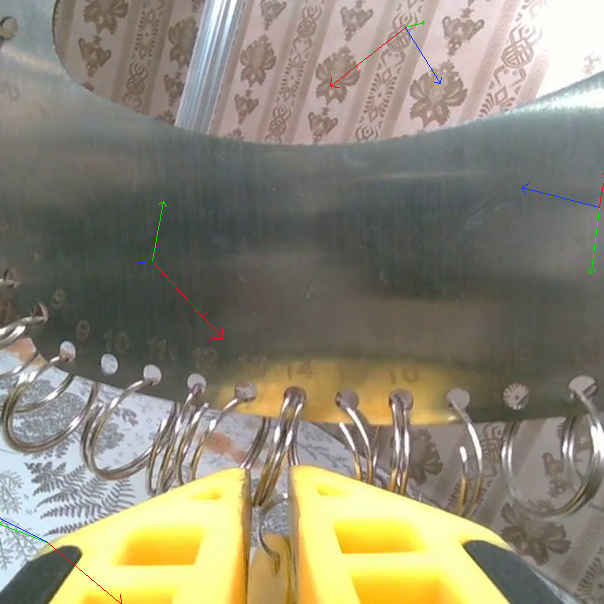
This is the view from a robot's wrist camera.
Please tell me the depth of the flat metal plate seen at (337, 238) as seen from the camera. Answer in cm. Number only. 8.6
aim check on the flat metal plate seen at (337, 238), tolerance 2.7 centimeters no
